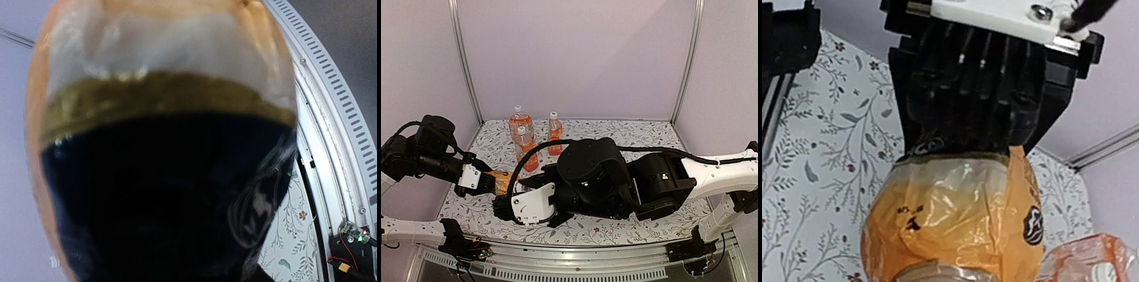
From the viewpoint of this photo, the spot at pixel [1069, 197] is 83.7 cm away.
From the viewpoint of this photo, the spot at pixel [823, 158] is 47.2 cm away.
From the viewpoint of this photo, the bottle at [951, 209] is 10.9 cm away.
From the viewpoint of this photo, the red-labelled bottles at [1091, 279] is 42.9 cm away.
